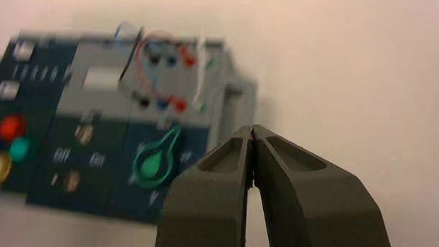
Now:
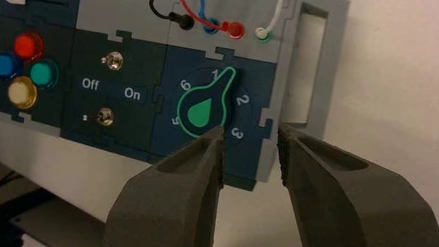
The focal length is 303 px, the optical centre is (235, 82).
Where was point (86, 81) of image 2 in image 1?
[59, 151]
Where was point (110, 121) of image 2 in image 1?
[76, 183]
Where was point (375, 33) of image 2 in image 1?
[286, 111]
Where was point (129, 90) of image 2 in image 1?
[96, 155]
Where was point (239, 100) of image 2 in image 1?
[182, 157]
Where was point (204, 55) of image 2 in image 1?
[156, 124]
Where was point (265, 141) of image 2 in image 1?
hidden
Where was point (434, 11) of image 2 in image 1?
[323, 93]
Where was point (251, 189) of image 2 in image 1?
hidden
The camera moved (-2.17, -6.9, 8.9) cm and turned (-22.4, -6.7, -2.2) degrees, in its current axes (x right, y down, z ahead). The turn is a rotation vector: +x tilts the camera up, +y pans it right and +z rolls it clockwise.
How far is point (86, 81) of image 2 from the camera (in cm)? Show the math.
Same point in image 1: (59, 151)
Lens distortion: small
With the camera's turn undone = (59, 151) rotated by (22.4, 6.7, 2.2) degrees = (105, 25)
Shift in y = 25 − 81 = -56 px
Pixels from centre = 25 − 82 = -57 px
Depth = (focal length × move down − pixels from centre × move ahead) / shift = (303 × (-6.9) − (-57) × 8.9) / (-56) = (-2090.7 − (-507.3)) / (-56) = -1583.4 / (-56) = 28.3 cm
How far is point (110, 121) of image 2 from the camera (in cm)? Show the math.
Same point in image 1: (76, 183)
Lens distortion: small
With the camera's turn undone = (76, 183) rotated by (22.4, 6.7, 2.2) degrees = (124, 54)
Shift in y = 54 − 121 = -67 px
Pixels from centre = 54 − 82 = -28 px
Depth = (focal length × move down − pixels from centre × move ahead) / shift = (303 × (-6.9) − (-28) × 8.9) / (-67) = (-2090.7 − (-249.2)) / (-67) = -1841.5 / (-67) = 27.5 cm
